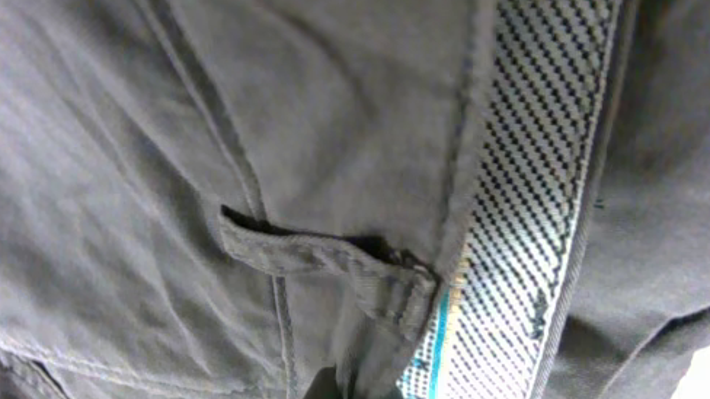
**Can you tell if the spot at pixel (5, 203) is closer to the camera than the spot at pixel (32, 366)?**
yes

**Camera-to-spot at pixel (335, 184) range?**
78 mm

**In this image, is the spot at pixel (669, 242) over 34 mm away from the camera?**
yes

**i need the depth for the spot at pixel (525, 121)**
68 mm

